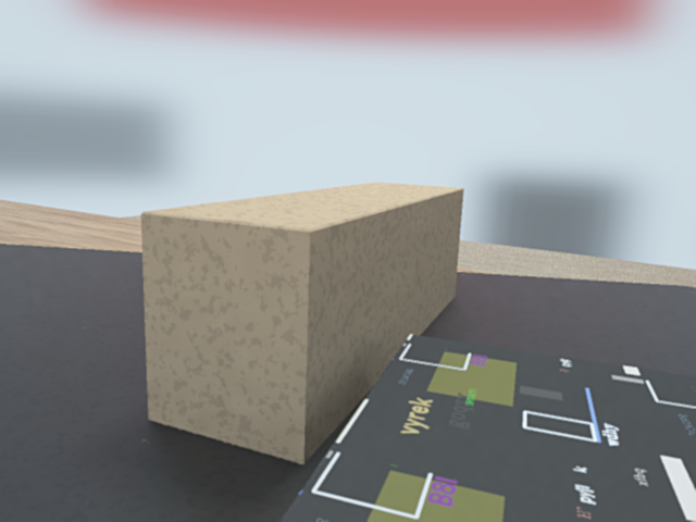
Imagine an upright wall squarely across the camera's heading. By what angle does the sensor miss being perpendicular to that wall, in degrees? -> roughly 78 deg
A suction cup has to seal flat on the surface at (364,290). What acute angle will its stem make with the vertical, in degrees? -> roughly 90 deg
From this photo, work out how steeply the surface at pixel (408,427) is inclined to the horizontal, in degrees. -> roughly 0 deg
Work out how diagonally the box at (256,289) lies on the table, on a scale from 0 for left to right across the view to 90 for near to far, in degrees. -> roughly 67 deg
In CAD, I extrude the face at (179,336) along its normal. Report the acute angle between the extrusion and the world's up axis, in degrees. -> roughly 90 deg
